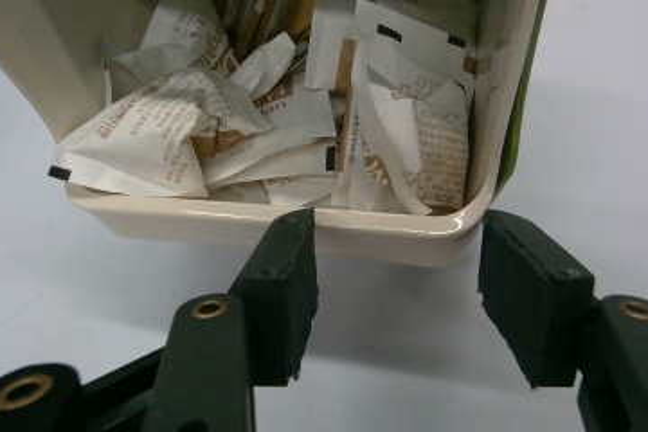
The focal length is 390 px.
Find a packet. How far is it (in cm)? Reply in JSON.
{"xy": [126, 155], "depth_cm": 10.7}
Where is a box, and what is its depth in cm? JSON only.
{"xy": [47, 36], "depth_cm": 11.7}
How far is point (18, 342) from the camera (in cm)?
16.5
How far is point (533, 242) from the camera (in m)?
0.08
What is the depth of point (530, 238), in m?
0.08
